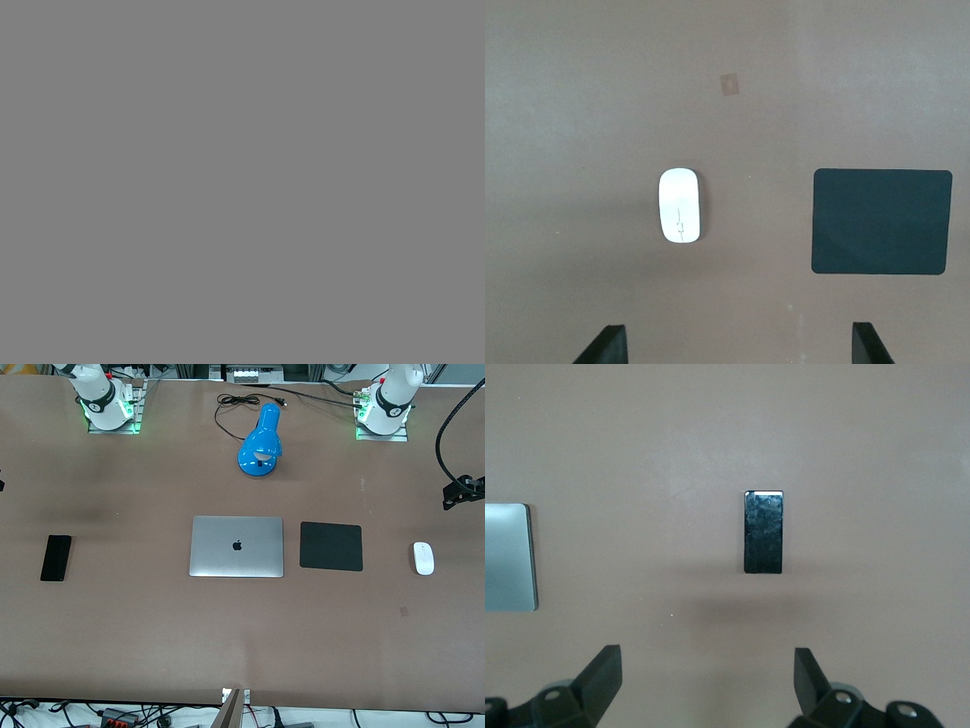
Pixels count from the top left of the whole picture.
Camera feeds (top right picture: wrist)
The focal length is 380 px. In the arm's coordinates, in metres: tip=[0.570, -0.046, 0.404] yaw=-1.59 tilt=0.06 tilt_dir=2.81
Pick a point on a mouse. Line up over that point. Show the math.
Mouse: pixel (681, 206)
Going straight down, the gripper lands at: (763, 188)
Error right in the picture: about -0.122 m
Error up in the picture: about -0.021 m
Picture right, in the arm's axes = (cos(yaw), sin(yaw)) = (cos(-1.59), sin(-1.59)) = (-0.019, -1.000)
Picture up, in the arm's axes = (-sin(yaw), cos(yaw)) = (1.000, -0.019)
Move = error right * picture right + error up * picture up = -0.122 * (-0.019, -1.000) + (-0.021) * (1.000, -0.019) = (-0.019, 0.122) m
Target = tip + move = (0.570, -0.046) + (-0.019, 0.122) = (0.551, 0.076) m
Length of the move = sqrt((-0.019)^2 + 0.122^2) = 0.123 m
Lined up already (within 0.02 m)? 0.123 >= 0.02, so no
